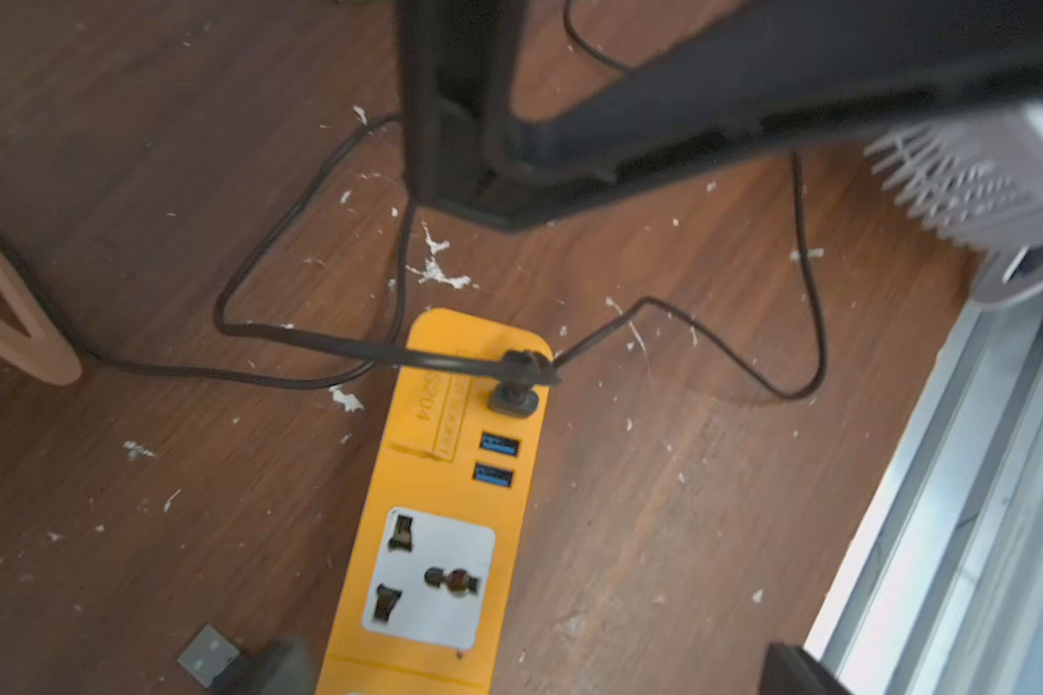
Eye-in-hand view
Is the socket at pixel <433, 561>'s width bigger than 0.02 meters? Yes
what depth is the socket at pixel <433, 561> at Close to 6.9 inches.
